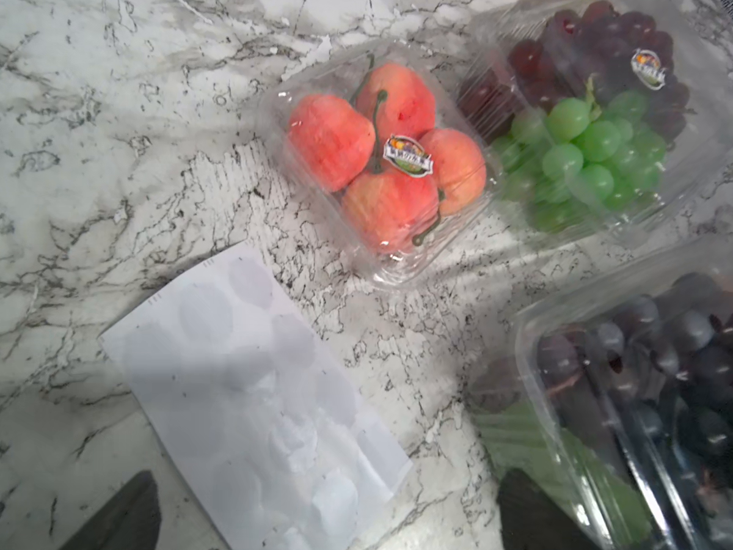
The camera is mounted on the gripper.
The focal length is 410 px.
Input: Is the white sticker sheet at (254, 410) further left than the gripper is? Reply YES or NO.
Output: YES
Input: how far forward must the claw go to be level with the white sticker sheet at (254, 410)
Don't use digits.
Output: five centimetres
